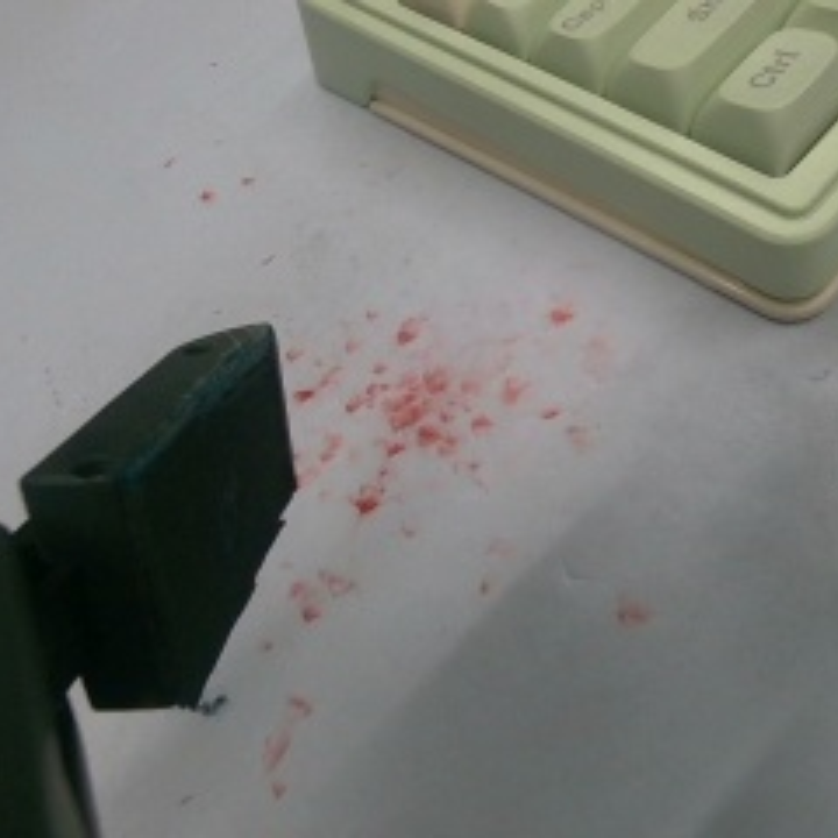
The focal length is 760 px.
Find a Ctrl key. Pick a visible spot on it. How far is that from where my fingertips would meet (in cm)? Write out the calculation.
Where the fingertips would meet: at (565, 387), depth ≈ 10.8 cm
Ctrl key: at (780, 99), depth ≈ 11.5 cm
Forward = object depth - fingertip depth = 11.5 - 10.8 = 0.7 cm
Right of the fingertips ≈ 3.3 cm
Down from the fingertips ≈ -4.4 cm
Straight-line distance = √(forward² + right² + down²) = √(0.7² + 3.3² + (-4.4)²) = 5.5 cm
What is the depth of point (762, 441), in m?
0.122
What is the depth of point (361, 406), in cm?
14.9
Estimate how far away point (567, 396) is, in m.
0.136
